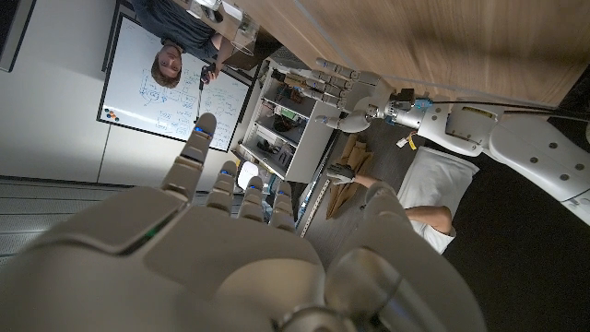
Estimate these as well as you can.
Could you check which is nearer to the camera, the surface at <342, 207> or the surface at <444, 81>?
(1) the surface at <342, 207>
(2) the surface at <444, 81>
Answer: (2)
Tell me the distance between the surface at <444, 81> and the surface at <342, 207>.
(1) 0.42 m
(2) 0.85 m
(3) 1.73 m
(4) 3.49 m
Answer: (3)
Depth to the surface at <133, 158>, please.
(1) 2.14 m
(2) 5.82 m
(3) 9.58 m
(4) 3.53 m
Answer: (1)
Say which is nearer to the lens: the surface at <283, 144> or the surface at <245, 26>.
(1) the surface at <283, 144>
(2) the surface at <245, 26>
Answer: (2)
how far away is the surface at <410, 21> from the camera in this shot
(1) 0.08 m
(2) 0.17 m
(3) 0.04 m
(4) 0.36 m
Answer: (4)
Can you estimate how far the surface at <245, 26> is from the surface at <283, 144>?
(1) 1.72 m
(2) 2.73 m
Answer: (1)
